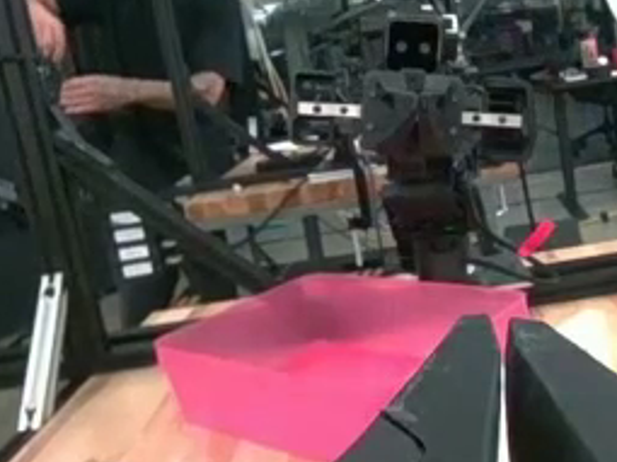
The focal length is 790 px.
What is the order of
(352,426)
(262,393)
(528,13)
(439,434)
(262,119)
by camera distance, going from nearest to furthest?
1. (439,434)
2. (352,426)
3. (262,393)
4. (262,119)
5. (528,13)

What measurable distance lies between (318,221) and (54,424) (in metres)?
1.206

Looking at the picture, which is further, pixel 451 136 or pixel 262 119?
pixel 262 119

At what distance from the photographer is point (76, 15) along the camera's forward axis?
229.6cm

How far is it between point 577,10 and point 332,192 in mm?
3384

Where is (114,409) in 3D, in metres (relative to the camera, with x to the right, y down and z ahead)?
(-0.164, 0.156, 0.723)

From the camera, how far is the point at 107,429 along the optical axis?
69.0cm

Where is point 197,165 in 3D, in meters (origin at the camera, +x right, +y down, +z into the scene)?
(-0.276, -0.170, 2.111)

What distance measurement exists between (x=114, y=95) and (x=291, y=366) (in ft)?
5.069

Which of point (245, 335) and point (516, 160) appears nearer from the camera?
point (516, 160)

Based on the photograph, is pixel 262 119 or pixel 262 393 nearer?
pixel 262 393

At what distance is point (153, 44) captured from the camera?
219.7 cm

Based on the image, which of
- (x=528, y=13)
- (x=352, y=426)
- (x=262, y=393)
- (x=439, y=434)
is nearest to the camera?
(x=439, y=434)

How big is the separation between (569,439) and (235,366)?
0.533 meters

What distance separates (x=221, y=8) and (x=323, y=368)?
5.605ft

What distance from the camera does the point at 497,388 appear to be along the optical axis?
0.083m

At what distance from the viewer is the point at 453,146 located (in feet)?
1.930

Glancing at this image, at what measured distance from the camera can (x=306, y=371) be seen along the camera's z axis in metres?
0.714

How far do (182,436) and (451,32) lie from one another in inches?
15.10

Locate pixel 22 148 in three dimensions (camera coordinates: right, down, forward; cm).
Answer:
(-25.7, -7.6, 77.5)

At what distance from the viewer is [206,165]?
2138 mm

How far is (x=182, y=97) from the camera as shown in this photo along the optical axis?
206.6 centimetres

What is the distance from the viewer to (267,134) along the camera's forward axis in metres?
2.286
